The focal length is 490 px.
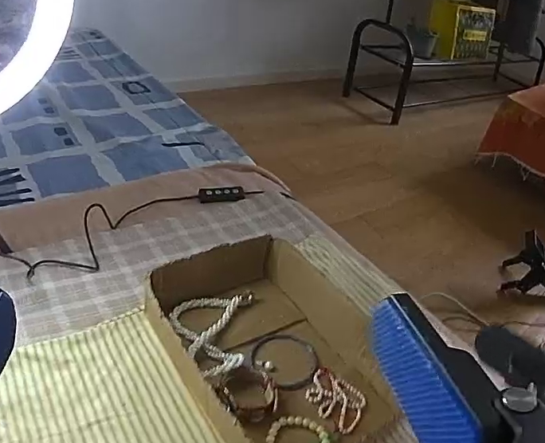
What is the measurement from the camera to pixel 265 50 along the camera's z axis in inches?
81.56

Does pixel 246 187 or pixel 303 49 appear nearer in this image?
pixel 246 187

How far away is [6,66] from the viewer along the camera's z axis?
37.8cm

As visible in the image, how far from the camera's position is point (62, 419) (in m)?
0.39

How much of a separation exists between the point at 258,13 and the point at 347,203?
3.309 ft

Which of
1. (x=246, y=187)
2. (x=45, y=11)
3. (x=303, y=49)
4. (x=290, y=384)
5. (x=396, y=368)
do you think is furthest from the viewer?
(x=303, y=49)

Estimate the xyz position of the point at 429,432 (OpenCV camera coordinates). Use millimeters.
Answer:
(34, 44, 93)

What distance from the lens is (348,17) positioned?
7.302 ft

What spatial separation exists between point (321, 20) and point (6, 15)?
1.54 m

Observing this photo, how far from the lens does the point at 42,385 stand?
1.357ft

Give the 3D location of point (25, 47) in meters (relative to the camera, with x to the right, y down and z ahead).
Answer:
(-0.217, -0.153, 0.377)

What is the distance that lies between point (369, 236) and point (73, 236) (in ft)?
2.83

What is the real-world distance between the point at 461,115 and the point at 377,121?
1.819 ft

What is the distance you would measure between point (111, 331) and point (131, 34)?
1.48 m

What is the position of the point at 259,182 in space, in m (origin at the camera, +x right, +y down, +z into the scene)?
(-0.021, -0.062, 0.791)

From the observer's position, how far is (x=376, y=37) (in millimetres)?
2208

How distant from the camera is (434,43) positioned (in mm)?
2043

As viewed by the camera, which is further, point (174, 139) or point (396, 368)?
point (174, 139)

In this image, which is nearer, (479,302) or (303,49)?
(479,302)

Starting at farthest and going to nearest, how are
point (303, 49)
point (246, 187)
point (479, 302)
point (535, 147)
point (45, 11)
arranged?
1. point (303, 49)
2. point (535, 147)
3. point (479, 302)
4. point (246, 187)
5. point (45, 11)

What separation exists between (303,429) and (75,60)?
3.855ft

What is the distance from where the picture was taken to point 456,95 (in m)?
2.43

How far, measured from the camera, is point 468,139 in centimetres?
196.6
